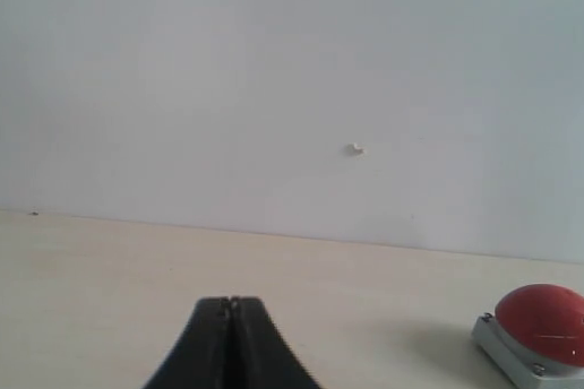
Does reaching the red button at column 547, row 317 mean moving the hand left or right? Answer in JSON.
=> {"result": "right"}
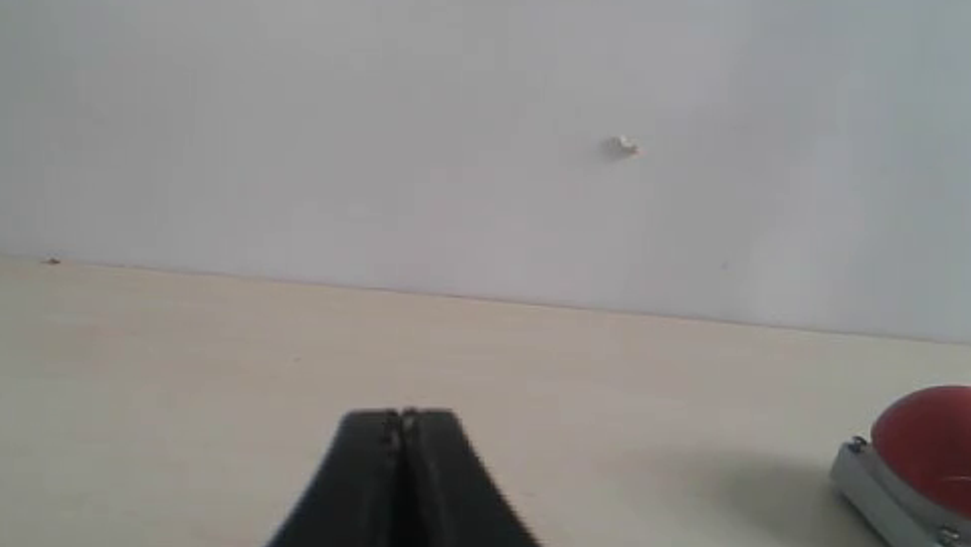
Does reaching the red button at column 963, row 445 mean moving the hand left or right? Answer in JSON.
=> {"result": "right"}
